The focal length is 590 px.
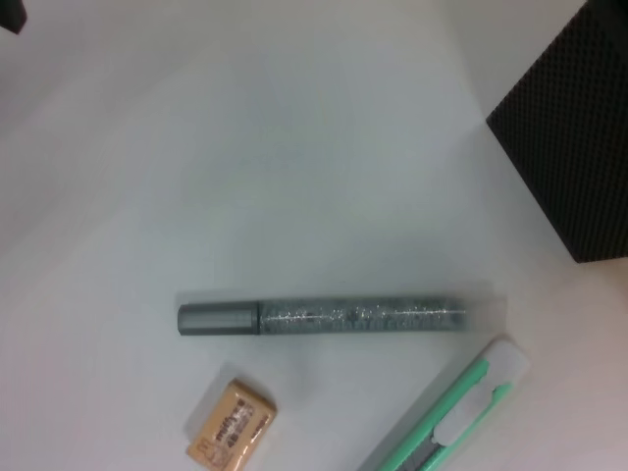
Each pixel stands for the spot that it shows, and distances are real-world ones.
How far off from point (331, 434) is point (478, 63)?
6.57 inches

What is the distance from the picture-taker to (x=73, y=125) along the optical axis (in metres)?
0.257

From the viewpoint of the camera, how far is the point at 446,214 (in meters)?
0.249

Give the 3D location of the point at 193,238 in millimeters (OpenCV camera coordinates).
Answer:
(-53, 1, 250)

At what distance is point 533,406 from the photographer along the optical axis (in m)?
0.240

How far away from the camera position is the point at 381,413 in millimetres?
241

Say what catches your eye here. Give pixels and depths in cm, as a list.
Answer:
- pen holder (573, 137): 19.5 cm
- art knife (451, 418): 23.0 cm
- glue stick (335, 317): 23.6 cm
- eraser (234, 437): 23.2 cm

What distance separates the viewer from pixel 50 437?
9.58 inches

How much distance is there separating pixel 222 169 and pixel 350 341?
91mm

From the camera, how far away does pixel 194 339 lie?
0.246m

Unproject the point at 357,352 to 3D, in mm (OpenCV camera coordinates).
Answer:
(15, 48, 244)

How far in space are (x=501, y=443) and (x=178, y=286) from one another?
14.6 cm

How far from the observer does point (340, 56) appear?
25.7 centimetres

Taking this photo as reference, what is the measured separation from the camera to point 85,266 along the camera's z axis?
0.821 feet

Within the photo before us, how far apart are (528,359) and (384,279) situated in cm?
6.6
